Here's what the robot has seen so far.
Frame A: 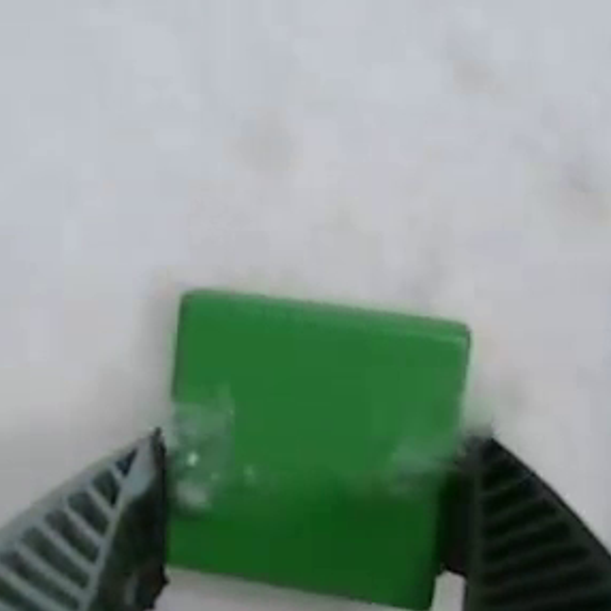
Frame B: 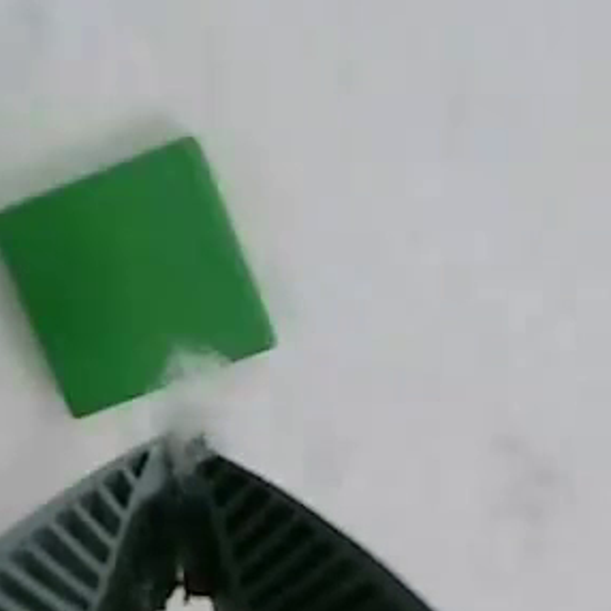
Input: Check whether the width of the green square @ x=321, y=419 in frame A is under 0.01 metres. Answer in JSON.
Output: {"answer": false}
